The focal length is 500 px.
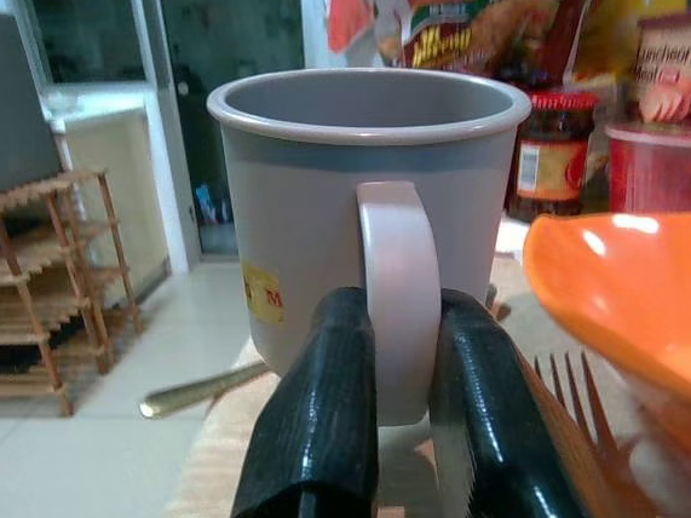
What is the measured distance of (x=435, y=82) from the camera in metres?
0.17

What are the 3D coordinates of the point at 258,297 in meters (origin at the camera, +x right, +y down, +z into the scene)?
(-0.027, 0.012, 0.155)

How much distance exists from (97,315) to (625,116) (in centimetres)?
145.1

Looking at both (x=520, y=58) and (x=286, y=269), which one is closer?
(x=286, y=269)

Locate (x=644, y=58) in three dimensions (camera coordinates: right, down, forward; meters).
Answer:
(0.232, -0.156, 0.374)

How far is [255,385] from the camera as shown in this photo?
225 mm

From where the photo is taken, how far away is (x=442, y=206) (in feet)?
0.40

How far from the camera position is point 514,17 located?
0.41m

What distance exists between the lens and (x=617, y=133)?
0.35 metres

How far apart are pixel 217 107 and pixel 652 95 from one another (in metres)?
0.36

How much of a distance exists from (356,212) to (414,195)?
0.02 metres

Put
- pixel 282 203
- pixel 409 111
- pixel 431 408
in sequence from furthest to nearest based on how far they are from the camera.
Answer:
pixel 409 111, pixel 282 203, pixel 431 408

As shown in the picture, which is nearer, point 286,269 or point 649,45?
point 286,269

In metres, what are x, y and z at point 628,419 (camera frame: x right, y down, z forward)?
(0.112, 0.064, 0.190)

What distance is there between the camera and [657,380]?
0.12 metres

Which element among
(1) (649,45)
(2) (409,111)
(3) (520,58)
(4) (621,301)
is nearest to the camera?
(2) (409,111)

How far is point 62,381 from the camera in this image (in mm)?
1348

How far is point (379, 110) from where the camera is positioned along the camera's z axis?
0.611 ft

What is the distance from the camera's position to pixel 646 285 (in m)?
0.23

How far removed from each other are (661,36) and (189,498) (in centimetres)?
41.8

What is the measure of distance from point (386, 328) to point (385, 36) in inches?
17.37

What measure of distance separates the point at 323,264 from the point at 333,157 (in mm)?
31

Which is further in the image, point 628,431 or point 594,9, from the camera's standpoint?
point 594,9
